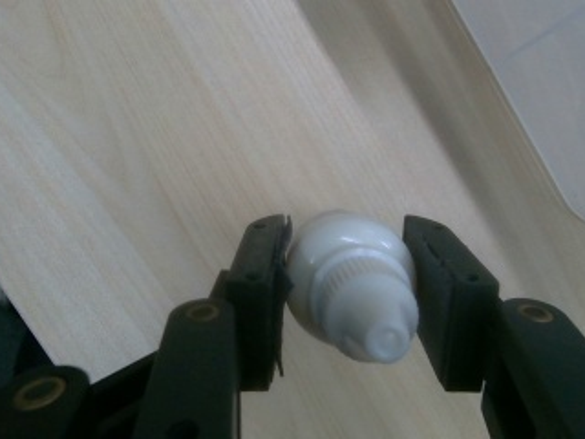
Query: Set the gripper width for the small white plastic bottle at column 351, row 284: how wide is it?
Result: About 1.0 in
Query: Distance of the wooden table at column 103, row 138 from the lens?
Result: About 6.1 in
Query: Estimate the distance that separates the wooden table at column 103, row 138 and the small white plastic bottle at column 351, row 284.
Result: About 4.9 in
